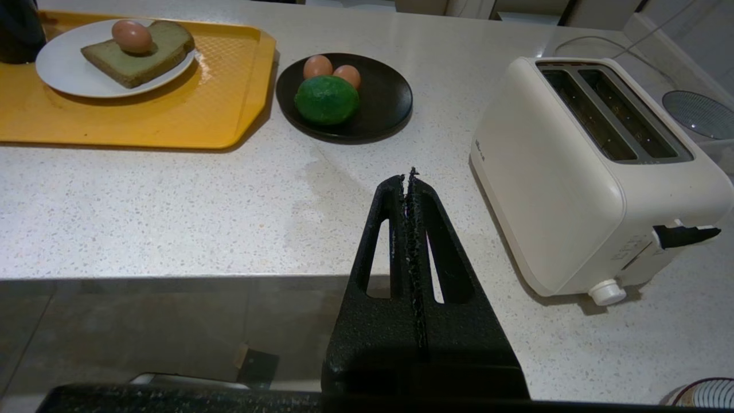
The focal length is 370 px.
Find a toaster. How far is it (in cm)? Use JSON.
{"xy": [585, 166], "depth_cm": 30.3}
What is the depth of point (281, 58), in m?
0.61
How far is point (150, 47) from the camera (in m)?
0.53
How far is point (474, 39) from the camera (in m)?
0.72
